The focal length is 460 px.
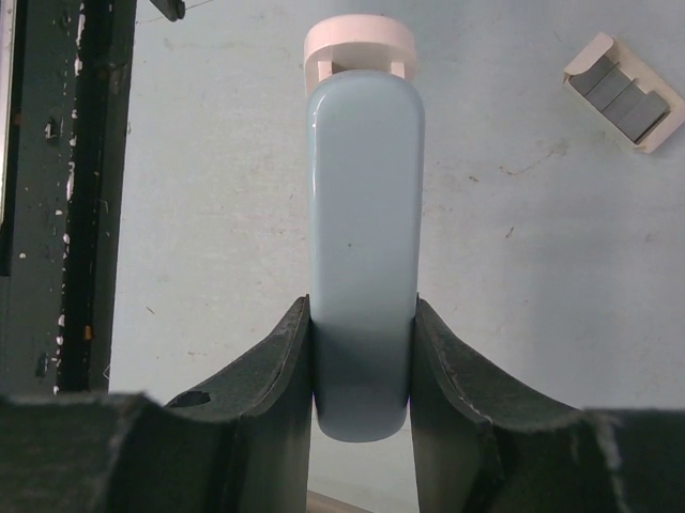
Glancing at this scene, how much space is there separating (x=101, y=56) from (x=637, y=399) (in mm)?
392

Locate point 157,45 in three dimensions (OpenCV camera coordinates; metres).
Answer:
(-0.116, -0.133, 0.296)

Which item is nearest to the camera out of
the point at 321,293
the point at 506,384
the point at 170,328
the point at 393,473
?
the point at 506,384

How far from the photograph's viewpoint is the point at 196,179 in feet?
0.962

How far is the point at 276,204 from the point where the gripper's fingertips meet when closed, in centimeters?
15.1

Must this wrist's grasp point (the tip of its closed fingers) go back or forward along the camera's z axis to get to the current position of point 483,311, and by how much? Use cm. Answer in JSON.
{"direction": "forward", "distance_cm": 11.5}

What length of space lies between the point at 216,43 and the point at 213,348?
0.624ft

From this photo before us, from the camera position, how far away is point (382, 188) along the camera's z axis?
0.106 meters

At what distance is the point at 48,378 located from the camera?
311 millimetres

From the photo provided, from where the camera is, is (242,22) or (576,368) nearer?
(576,368)

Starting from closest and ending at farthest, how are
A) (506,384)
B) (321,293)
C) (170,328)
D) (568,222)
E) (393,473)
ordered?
(506,384) < (321,293) < (568,222) < (393,473) < (170,328)

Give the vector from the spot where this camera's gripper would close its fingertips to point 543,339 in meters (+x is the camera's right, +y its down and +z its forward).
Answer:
(0.108, 0.031, 0.109)

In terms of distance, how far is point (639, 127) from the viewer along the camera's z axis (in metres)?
0.242

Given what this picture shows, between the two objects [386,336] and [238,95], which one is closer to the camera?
[386,336]

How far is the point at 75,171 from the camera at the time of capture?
0.307m

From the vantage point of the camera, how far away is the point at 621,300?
0.250 metres

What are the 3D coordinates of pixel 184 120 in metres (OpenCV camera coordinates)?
(-0.098, -0.085, 0.294)

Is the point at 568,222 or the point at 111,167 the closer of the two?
the point at 568,222

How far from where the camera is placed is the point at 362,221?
10.8 centimetres

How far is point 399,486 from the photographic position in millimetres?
274

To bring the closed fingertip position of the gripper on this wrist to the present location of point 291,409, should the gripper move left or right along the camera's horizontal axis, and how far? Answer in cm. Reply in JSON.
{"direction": "left", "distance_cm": 1.7}

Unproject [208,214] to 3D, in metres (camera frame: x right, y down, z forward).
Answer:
(-0.083, -0.026, 0.292)

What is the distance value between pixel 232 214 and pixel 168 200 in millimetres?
43

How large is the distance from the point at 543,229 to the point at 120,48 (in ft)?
0.950

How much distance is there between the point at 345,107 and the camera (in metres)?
0.100

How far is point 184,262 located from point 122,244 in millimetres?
44

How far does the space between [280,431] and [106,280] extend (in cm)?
27.4
